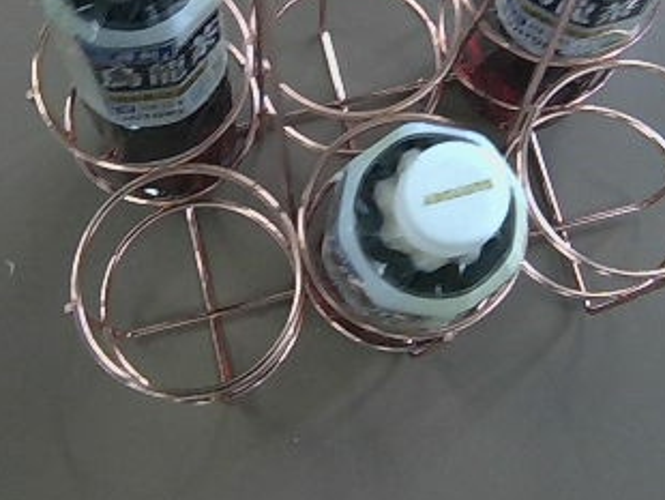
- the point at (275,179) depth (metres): 0.463
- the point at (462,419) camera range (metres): 0.451
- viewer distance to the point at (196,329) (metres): 0.447
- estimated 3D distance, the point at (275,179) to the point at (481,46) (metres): 0.113
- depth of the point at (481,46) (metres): 0.421
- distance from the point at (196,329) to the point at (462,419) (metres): 0.124
